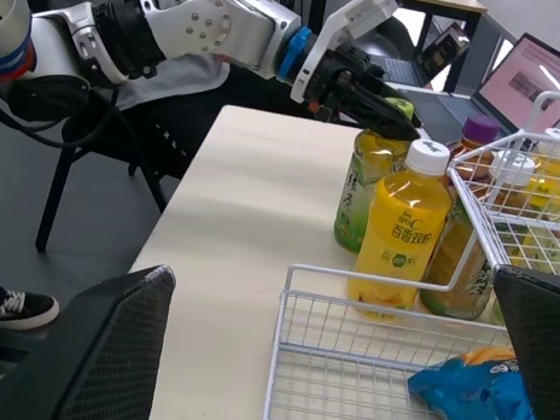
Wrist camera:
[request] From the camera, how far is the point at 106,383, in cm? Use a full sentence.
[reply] The distance from the camera to the point at 106,383 is 6.7 centimeters.
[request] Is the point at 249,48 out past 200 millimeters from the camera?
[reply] yes
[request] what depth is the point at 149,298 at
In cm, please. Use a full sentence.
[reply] The point at 149,298 sits 8.8 centimeters from the camera.
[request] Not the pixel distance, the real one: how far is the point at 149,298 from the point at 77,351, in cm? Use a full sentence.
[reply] The 3D distance between the point at 149,298 and the point at 77,351 comes to 2.4 centimeters.
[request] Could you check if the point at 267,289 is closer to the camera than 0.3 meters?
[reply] no
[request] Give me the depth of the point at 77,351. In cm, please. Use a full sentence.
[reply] In this image, the depth of the point at 77,351 is roughly 6.4 centimeters.
